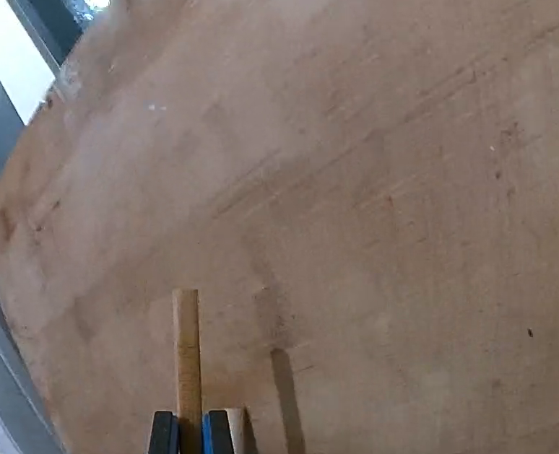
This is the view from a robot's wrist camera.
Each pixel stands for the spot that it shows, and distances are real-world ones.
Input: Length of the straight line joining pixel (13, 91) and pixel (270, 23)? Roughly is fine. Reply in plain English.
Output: The segment joining pixel (13, 91) and pixel (270, 23) has a length of 221 mm.
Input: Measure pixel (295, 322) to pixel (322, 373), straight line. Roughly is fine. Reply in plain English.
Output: As the crow flies, pixel (295, 322) to pixel (322, 373) is 21 mm.
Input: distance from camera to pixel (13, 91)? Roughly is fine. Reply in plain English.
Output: The depth of pixel (13, 91) is 266 mm.
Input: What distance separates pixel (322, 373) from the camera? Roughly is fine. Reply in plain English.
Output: The photo places pixel (322, 373) at a depth of 150 mm.
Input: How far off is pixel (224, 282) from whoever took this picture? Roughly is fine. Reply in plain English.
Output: From where the picture was taken, pixel (224, 282) is about 168 mm away.
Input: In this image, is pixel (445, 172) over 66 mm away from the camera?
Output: Yep
